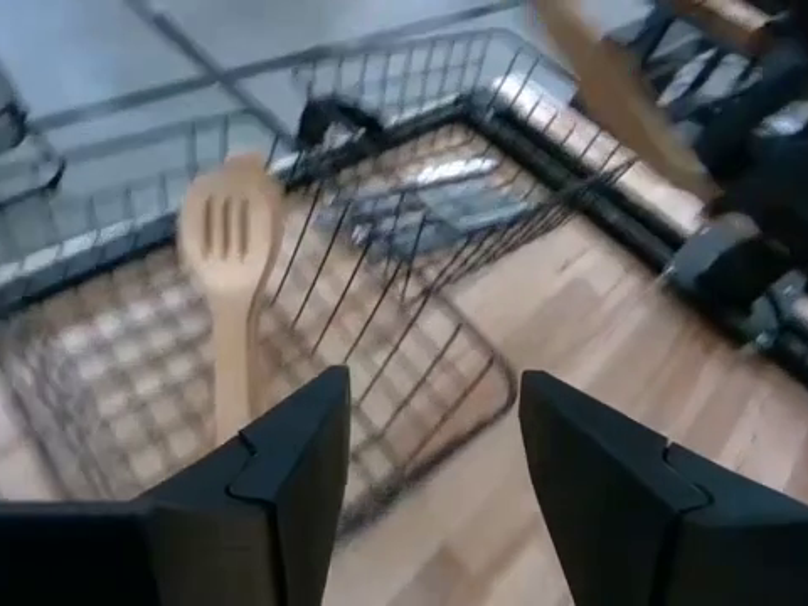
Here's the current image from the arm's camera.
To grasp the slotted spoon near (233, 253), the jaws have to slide left.
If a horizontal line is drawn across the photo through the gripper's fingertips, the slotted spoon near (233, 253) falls above it.
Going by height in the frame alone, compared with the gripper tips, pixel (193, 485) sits lower.
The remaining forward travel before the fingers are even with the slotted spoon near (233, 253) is 273 mm.
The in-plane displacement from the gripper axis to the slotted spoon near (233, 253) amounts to 120 mm left and 39 mm down.
